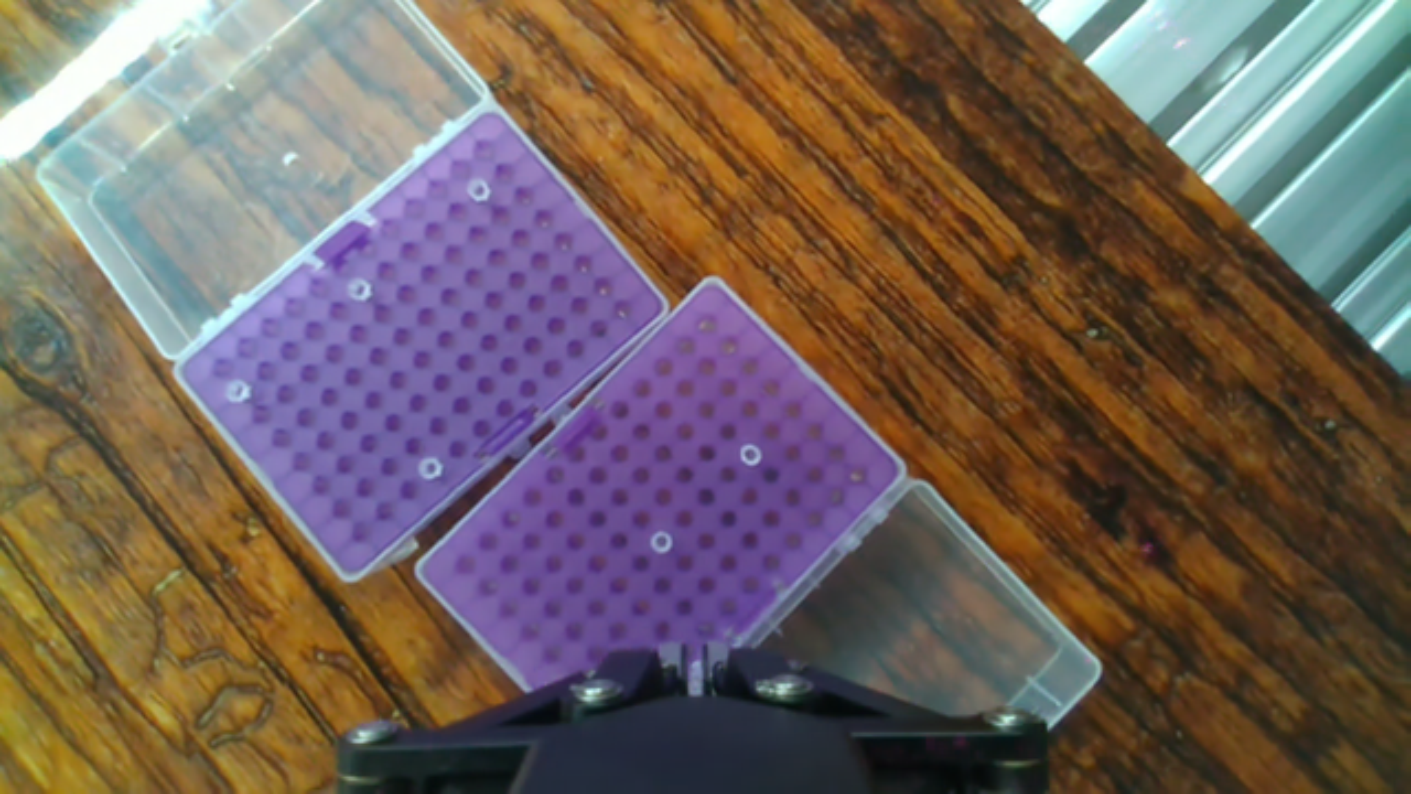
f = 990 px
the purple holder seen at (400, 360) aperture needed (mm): 81
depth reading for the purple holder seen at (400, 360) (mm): 286
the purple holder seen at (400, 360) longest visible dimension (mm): 119
